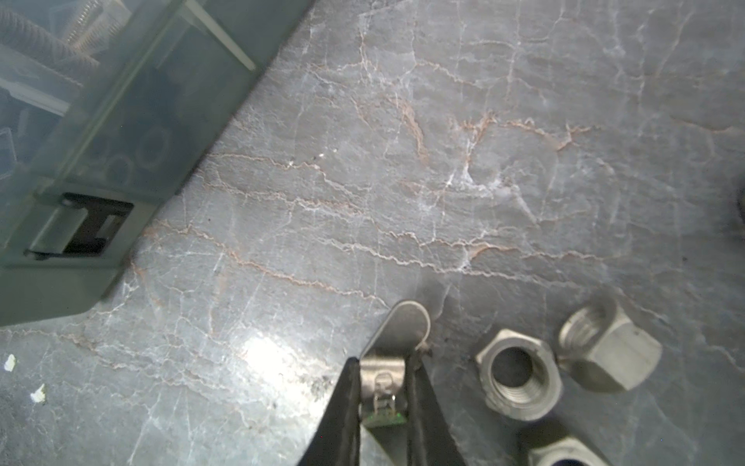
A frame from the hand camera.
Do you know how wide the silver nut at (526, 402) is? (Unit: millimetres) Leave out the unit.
25

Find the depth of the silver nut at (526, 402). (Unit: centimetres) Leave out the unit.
9.0

